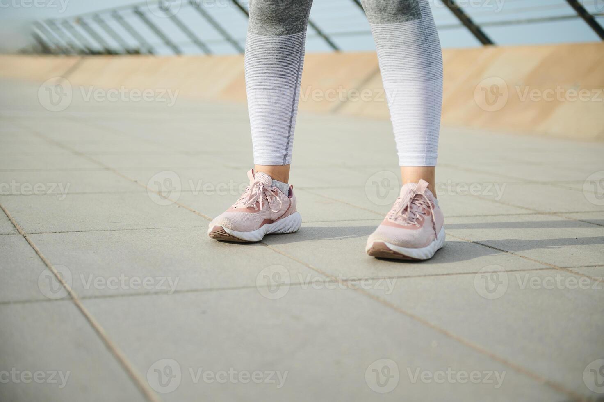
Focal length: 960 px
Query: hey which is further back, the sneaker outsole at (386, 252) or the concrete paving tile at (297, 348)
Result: the sneaker outsole
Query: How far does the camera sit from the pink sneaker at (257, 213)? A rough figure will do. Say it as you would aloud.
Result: one hundred eighty-two centimetres
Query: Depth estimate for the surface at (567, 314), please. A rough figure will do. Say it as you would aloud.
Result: one hundred forty-one centimetres
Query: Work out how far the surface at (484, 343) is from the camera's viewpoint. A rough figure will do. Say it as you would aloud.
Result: one hundred thirty centimetres
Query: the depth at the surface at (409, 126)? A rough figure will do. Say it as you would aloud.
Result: one hundred seventy-seven centimetres
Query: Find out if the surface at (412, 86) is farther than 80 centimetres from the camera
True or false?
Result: true
